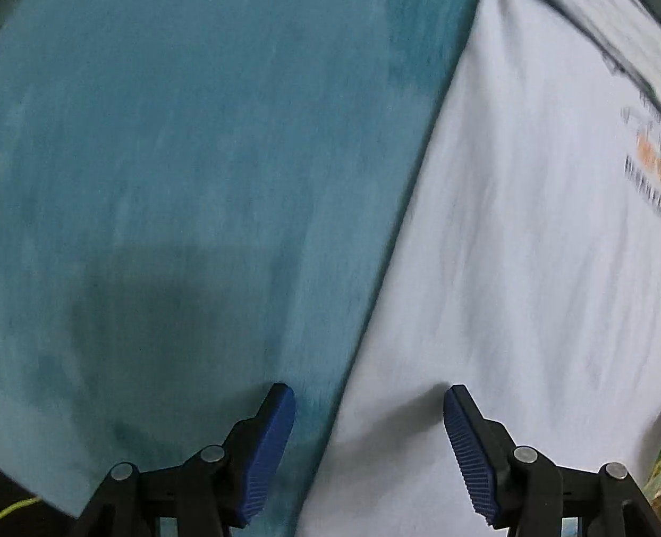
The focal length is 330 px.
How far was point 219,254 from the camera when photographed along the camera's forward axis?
10.6cm

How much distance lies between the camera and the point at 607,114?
11.9cm

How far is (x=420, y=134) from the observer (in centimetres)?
11.5

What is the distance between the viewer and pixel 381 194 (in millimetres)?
114

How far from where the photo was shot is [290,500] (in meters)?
0.114

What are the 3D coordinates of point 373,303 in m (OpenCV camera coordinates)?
(0.015, 0.013, 0.115)

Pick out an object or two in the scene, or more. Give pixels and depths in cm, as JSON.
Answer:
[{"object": "pale blue T-shirt", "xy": [548, 250], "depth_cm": 12.1}, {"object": "teal blanket", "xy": [176, 143], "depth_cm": 10.2}]

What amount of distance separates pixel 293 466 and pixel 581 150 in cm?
19.7

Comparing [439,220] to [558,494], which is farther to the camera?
[439,220]

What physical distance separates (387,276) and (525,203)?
6.8 cm

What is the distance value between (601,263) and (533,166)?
2.67 inches

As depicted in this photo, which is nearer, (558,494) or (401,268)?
(558,494)

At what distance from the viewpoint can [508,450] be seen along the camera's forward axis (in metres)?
0.067

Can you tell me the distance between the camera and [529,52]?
11.3 cm

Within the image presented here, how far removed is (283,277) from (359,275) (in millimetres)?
26

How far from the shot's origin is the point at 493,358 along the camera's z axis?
0.387 ft

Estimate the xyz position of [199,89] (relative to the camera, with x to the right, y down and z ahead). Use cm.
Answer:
(-5.0, -6.7, 10.2)
